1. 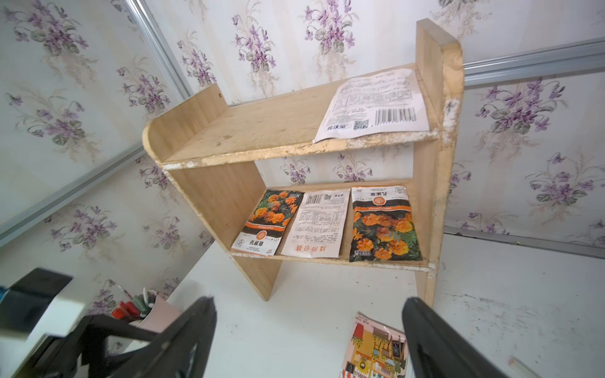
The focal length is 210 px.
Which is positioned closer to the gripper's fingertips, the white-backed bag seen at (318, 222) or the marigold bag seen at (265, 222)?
the white-backed bag
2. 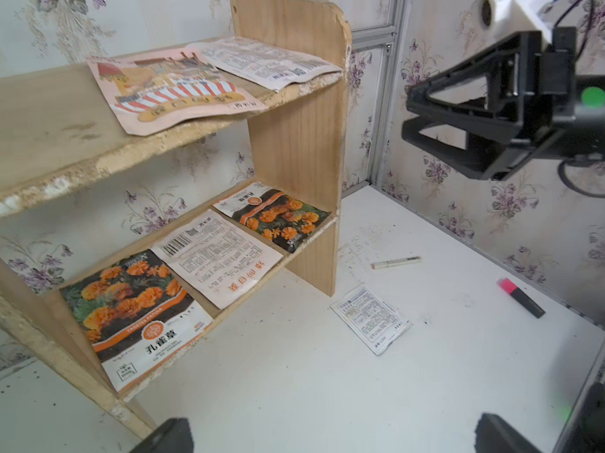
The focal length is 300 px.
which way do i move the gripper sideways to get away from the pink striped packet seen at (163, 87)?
right
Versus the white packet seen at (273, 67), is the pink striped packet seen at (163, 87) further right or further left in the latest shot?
left
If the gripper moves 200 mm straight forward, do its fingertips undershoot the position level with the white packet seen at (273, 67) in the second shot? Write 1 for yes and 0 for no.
1
